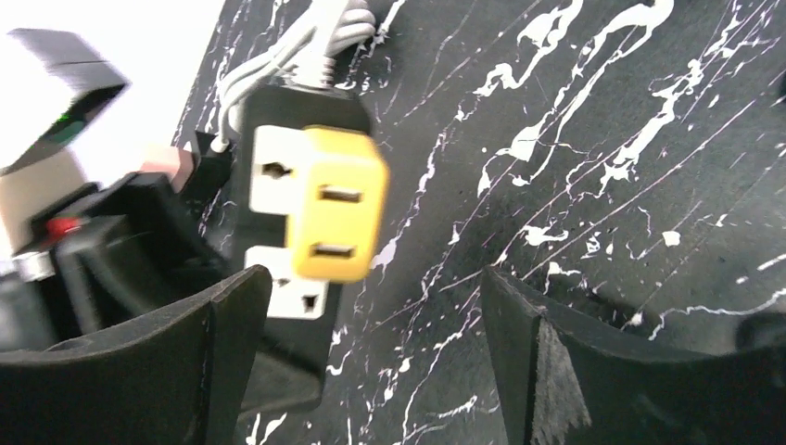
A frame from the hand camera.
Q1. Give an estimate of the overall length of the yellow plug at pixel (342,175). Reply in plain English.
A1. Estimated 4.8 centimetres.

Q2. From where this photo was taken, how far away is the yellow plug at pixel (342,175)? Reply in plain English.
A2. About 11.5 centimetres from the camera.

Q3. How wide does the hand have to open to take the yellow plug at pixel (342,175)? Reply in plain English.
A3. Somewhere near 2.4 centimetres.

